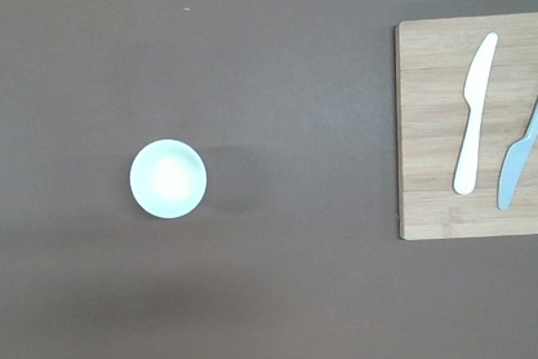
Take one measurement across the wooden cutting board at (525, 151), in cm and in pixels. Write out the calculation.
Physical size ≈ 23.8 cm
Opposite edges: (519, 15), (530, 233)
Apparent size = √((530 - 519)² + (233 - 15)²) = 218 px
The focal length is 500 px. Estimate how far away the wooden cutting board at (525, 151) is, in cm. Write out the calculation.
Depth = focal length × physical size / apparent size = 500 × 23.8 / 218 = 54.6 cm
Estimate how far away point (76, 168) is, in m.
0.576
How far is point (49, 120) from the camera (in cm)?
57.0
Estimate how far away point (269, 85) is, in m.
0.559
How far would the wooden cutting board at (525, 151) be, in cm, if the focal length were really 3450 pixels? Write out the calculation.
Depth = focal length × physical size / apparent size = 3450 × 23.8 / 218 = 376.7 cm
